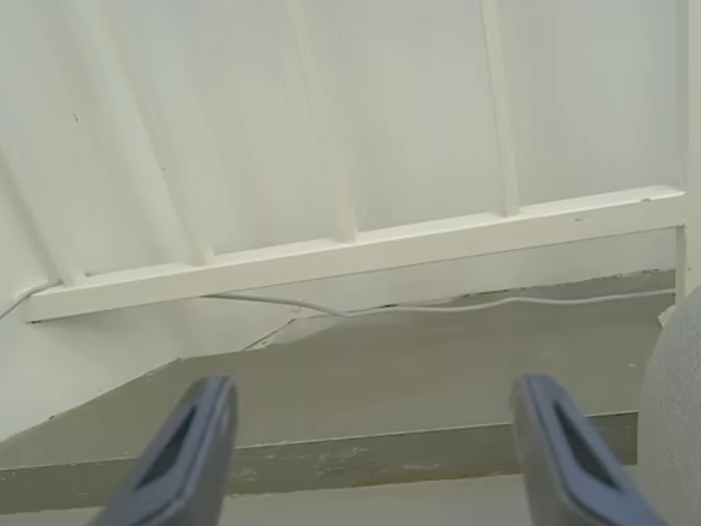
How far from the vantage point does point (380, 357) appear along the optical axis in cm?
91.4

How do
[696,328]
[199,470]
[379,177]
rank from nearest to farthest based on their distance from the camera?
[199,470] → [696,328] → [379,177]

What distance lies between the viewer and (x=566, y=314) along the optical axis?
0.906m

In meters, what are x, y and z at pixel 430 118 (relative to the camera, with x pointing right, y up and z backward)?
(0.113, 0.199, -0.991)

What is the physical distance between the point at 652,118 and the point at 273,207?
0.547 meters

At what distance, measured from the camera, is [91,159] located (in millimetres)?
942

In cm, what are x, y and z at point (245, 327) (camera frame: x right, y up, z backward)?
(-16.4, -10.3, -108.5)

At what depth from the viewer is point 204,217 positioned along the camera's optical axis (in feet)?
3.421

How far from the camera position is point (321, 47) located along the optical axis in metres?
0.974

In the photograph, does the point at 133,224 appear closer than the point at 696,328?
No

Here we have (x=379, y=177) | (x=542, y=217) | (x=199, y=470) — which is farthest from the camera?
(x=379, y=177)

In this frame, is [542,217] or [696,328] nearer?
[696,328]

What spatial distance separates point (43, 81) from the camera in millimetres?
893

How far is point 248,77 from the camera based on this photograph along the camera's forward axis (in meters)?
1.004

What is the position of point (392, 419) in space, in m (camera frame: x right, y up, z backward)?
(0.050, -0.181, -0.783)

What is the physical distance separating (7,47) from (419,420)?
0.669m

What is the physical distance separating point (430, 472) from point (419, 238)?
268 mm

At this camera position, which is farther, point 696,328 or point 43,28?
point 43,28

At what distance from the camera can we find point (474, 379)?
0.820 m

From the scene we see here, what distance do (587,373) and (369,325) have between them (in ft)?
1.088

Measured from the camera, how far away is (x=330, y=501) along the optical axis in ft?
2.555

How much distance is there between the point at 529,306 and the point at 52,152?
664 millimetres

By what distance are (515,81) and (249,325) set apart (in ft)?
1.721
